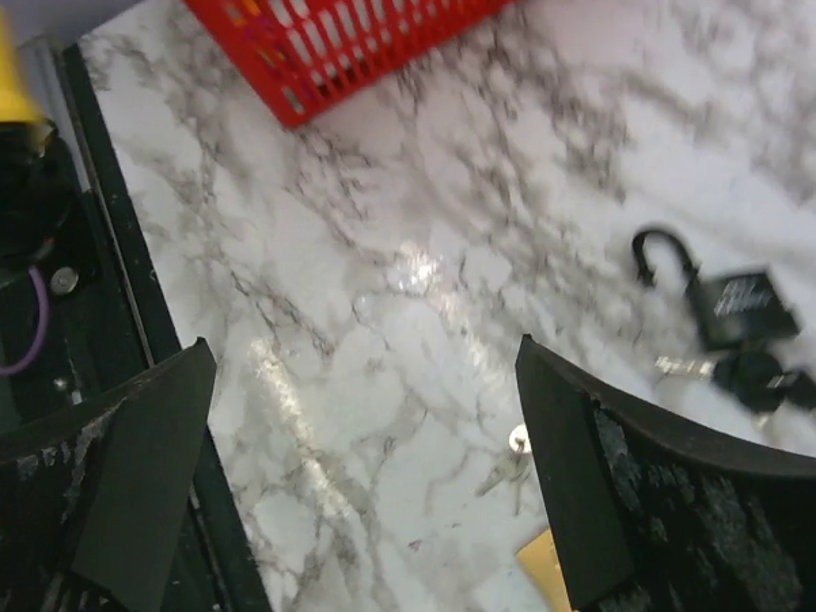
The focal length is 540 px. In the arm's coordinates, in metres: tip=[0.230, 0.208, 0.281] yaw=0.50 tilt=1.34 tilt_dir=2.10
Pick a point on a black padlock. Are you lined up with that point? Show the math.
Black padlock: pixel (739, 310)
Going straight down, the gripper lands at: (421, 478)
Offset right in the picture ≈ 0.217 m
Offset up in the picture ≈ 0.092 m
Picture right, in the arm's axes = (cos(yaw), sin(yaw)) = (cos(0.50), sin(0.50)) = (0.878, 0.479)
Picture up, in the arm's axes = (-sin(yaw), cos(yaw)) = (-0.479, 0.878)
Move = offset right × picture right + offset up × picture up = 0.217 × (0.878, 0.479) + 0.092 × (-0.479, 0.878) = (0.146, 0.185) m
Target = tip + move = (0.230, 0.208) + (0.146, 0.185) = (0.376, 0.393) m
Length of the move = √(0.146² + 0.185²) = 0.236 m
Lined up (within 0.02 m)? 0.236 ≥ 0.02, so no
